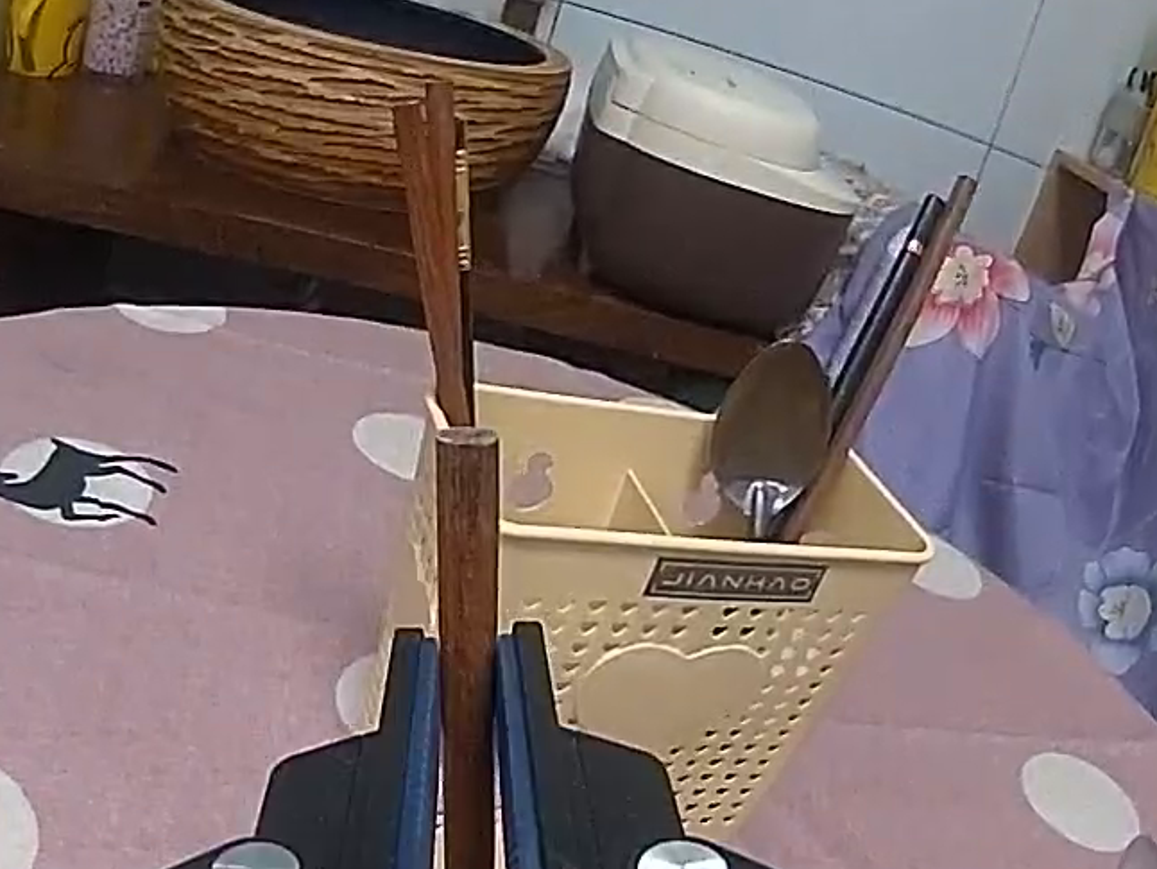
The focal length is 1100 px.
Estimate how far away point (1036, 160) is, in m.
1.33
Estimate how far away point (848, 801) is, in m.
0.42
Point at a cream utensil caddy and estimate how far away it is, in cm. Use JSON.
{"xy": [670, 610], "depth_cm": 28.0}
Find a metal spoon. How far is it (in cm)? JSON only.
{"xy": [769, 430], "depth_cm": 32.6}
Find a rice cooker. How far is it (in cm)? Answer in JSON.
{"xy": [706, 181], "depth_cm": 81.4}
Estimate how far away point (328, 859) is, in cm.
8.2
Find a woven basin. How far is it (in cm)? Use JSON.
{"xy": [359, 74], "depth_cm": 83.5}
